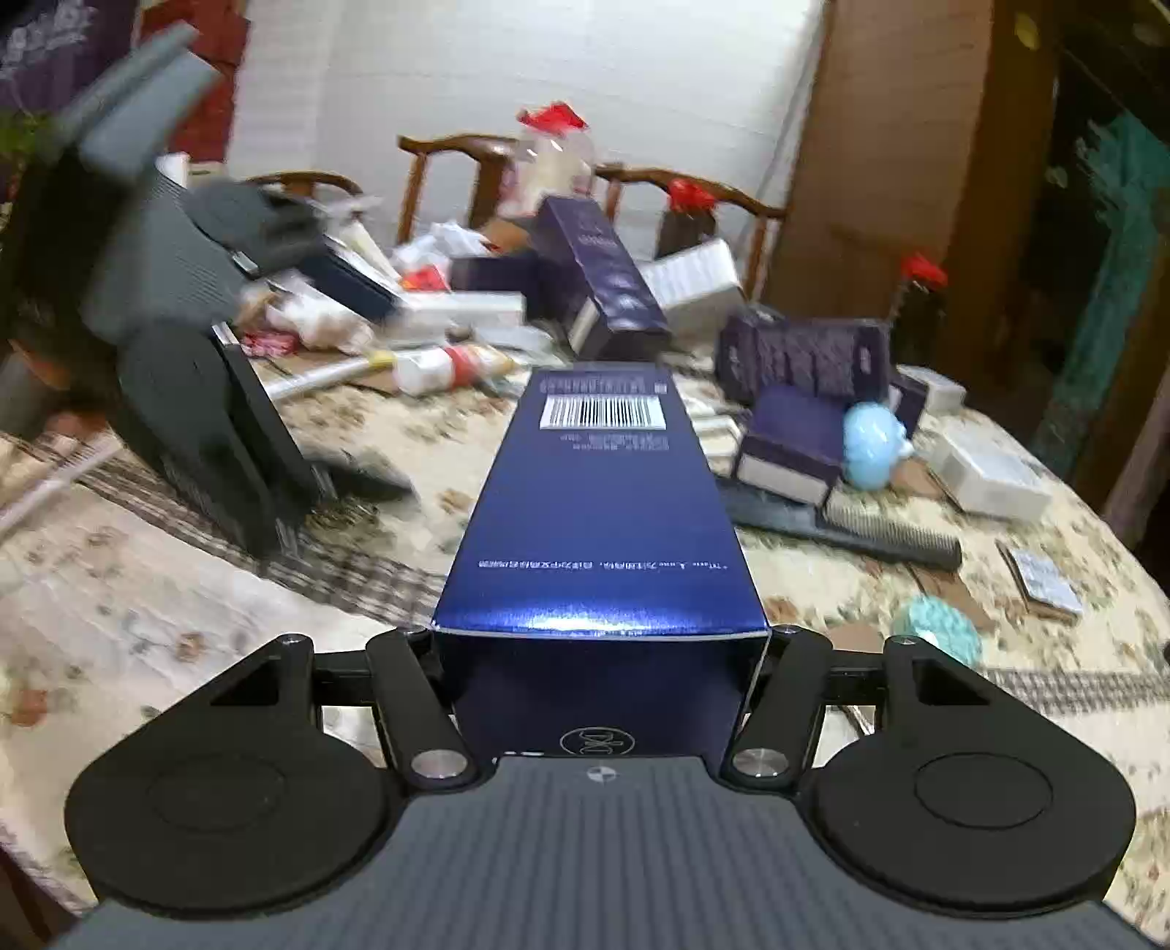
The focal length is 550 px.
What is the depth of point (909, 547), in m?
0.264
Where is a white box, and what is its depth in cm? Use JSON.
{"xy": [985, 479], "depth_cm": 31.4}
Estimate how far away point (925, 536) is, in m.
0.275
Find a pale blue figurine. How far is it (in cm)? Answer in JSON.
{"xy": [875, 437], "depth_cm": 32.9}
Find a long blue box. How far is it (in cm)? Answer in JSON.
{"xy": [599, 614], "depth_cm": 8.3}
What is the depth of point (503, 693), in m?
0.084
